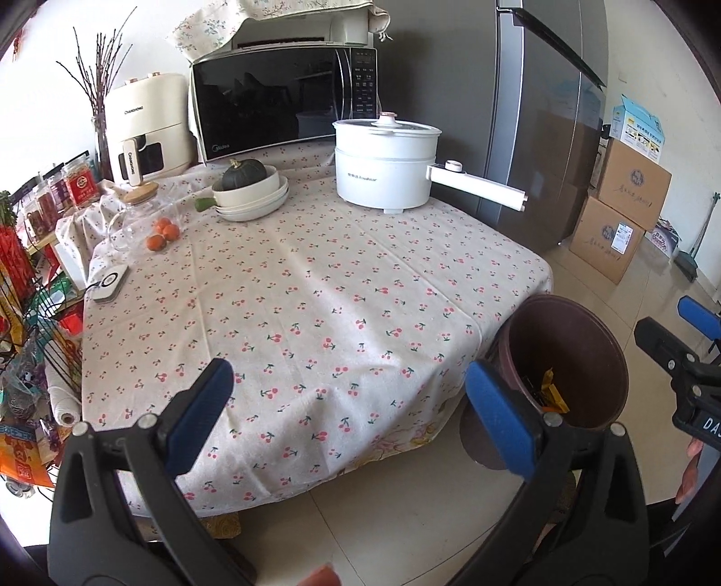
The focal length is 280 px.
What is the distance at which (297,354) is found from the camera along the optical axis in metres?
0.302

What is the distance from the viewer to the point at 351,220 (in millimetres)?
535

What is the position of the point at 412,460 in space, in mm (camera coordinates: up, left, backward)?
(-353, -128, -464)

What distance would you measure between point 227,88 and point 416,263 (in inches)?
21.05

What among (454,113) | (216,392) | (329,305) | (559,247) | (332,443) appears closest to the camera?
(216,392)

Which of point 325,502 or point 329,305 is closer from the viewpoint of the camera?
point 329,305

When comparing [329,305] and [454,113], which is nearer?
[329,305]

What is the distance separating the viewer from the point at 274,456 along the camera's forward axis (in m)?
0.220

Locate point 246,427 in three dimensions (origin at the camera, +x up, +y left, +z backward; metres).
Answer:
(-0.137, 0.098, -0.227)

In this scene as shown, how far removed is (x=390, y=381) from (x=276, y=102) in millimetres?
612

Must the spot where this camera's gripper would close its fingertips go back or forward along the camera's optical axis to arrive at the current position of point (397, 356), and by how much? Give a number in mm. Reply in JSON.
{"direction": "forward", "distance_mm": 150}

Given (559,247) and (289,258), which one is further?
(559,247)

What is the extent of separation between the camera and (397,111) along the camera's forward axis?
2.608 feet

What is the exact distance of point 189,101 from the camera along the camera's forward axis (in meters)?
0.455

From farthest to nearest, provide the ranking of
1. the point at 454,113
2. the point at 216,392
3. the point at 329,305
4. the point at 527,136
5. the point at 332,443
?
the point at 454,113 → the point at 527,136 → the point at 329,305 → the point at 332,443 → the point at 216,392

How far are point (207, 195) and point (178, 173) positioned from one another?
13.0cm

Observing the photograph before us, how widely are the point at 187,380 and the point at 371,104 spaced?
2.348 ft

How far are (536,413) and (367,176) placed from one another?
515 mm

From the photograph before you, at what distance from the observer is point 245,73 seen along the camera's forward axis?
0.444 metres

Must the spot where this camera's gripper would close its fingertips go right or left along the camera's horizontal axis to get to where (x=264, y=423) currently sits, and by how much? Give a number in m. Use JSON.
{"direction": "left", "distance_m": 0.079}

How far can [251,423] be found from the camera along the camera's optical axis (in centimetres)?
23.1

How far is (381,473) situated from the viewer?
447mm

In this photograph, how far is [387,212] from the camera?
0.565 m

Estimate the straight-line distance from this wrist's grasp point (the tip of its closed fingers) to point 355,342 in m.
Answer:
0.183

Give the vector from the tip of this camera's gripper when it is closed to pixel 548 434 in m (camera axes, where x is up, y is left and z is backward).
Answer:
(-0.009, -0.058, 0.075)

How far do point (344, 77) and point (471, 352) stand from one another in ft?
2.134

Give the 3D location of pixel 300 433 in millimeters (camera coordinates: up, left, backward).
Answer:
(-142, 46, -233)
